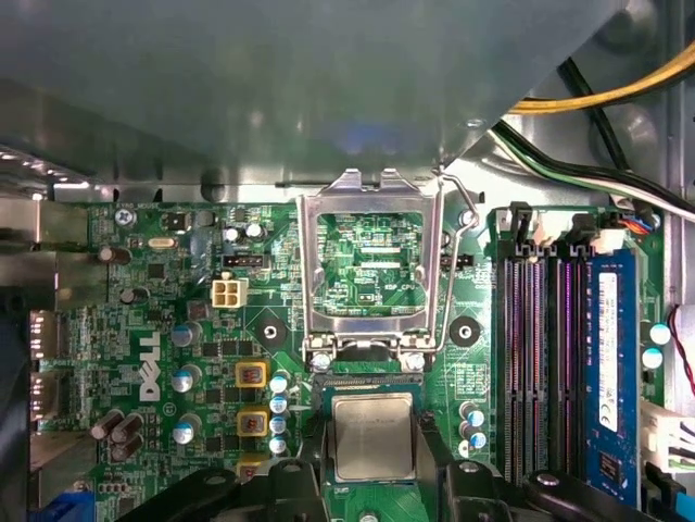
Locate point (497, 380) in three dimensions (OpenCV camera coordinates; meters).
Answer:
(0.059, 0.044, 0.168)

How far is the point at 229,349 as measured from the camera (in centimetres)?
16.5

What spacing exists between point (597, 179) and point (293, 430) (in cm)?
15.3

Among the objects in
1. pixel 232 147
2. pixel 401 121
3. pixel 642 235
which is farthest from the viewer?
pixel 642 235

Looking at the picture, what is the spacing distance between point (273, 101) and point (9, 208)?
10.5 cm

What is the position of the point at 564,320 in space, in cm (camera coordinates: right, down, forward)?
(8.3, 2.1, 16.4)

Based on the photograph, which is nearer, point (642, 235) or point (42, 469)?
point (42, 469)

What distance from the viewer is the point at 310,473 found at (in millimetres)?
104

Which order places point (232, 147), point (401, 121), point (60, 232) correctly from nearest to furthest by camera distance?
point (401, 121), point (232, 147), point (60, 232)

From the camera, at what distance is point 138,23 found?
2.37 inches

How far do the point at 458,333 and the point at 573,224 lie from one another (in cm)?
5.8

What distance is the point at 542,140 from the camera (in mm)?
179

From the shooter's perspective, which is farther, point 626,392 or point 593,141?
point 593,141

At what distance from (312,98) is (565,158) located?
13.7cm

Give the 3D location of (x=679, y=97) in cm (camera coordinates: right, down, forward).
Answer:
(13.9, -7.1, 17.8)

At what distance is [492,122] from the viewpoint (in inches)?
3.91

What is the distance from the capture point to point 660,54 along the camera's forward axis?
0.18m

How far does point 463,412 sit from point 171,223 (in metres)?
0.14

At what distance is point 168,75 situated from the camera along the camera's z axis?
0.08 metres

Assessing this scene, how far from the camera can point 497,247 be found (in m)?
0.17

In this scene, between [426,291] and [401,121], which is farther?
[426,291]

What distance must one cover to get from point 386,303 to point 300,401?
0.165 ft

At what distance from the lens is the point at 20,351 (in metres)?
0.11
